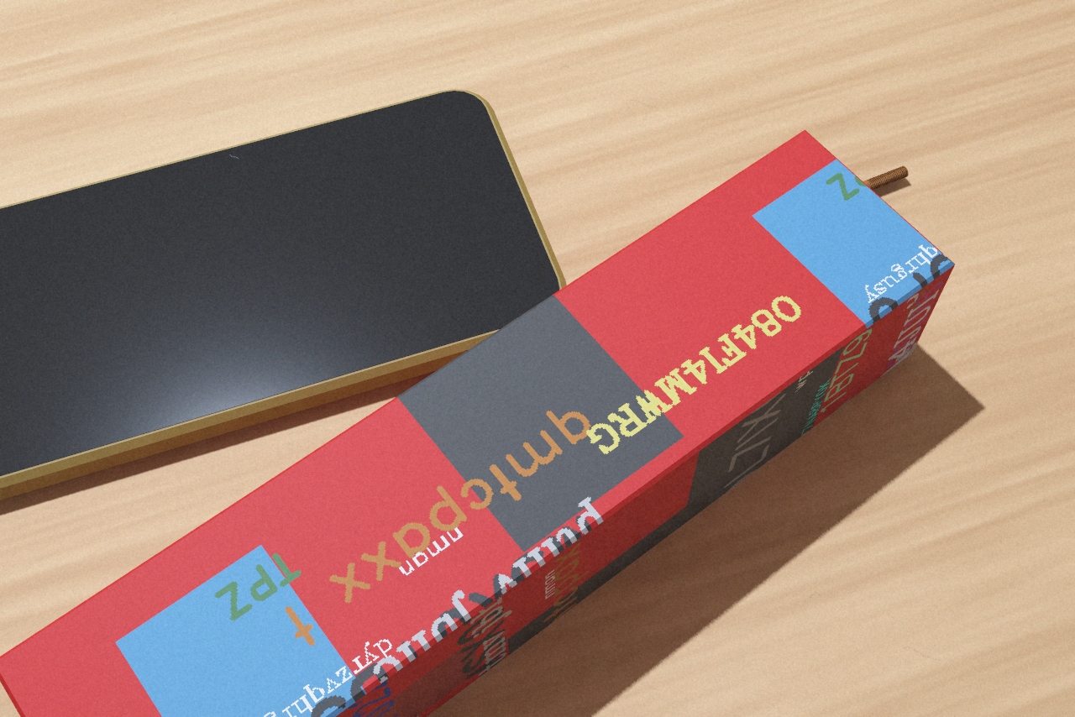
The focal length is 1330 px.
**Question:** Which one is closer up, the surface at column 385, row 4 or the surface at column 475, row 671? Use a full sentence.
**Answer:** The surface at column 385, row 4 and the surface at column 475, row 671 differ in depth, and the closer of them is the surface at column 475, row 671.

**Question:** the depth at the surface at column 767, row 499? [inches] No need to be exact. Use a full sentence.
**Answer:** The surface at column 767, row 499 is at a depth of 11 inches.

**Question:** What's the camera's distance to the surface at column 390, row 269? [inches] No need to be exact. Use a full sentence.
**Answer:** Relative to the camera, the surface at column 390, row 269 sits at a depth of 12 inches.

